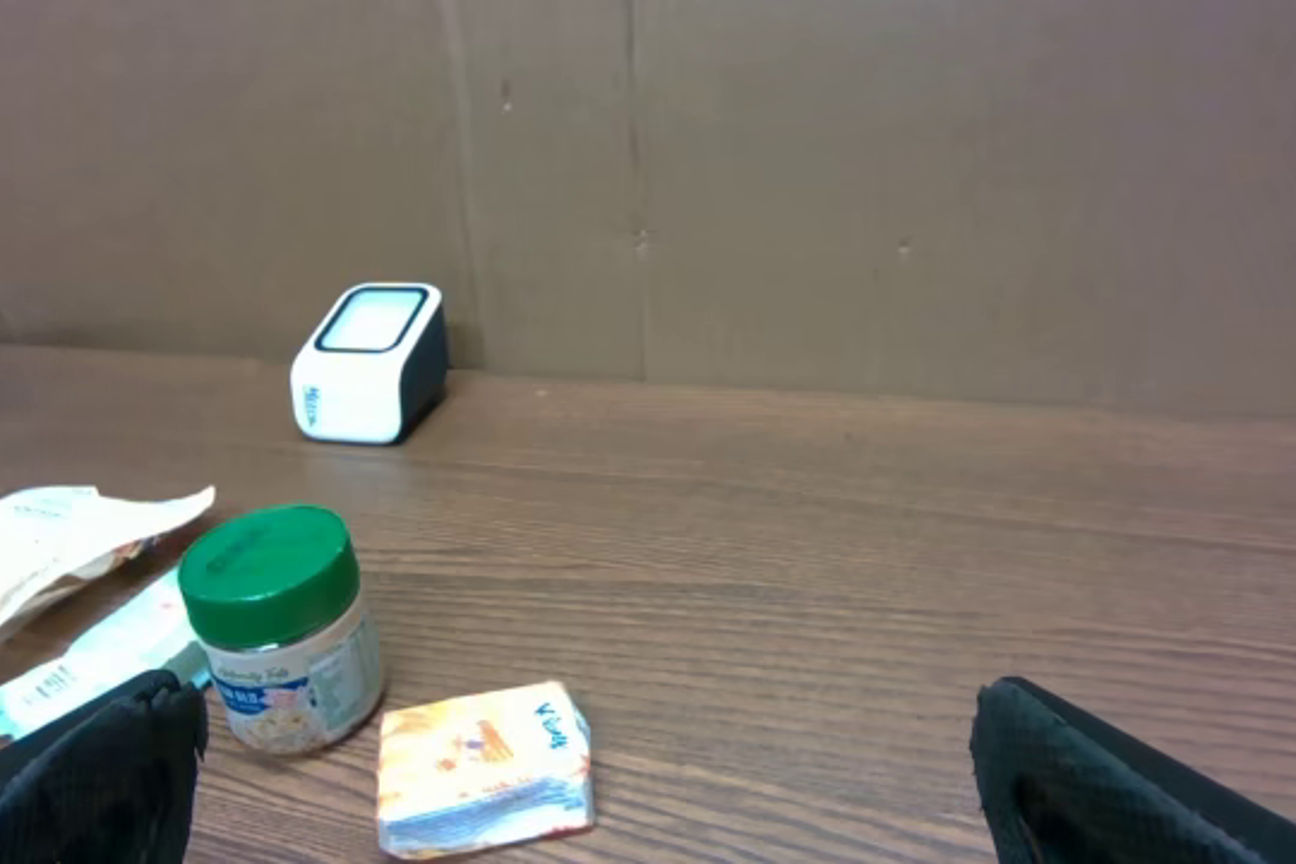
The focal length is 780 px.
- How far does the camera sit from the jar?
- Approximately 287 mm.
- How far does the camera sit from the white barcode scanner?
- Approximately 558 mm.
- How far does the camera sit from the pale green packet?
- Approximately 355 mm.
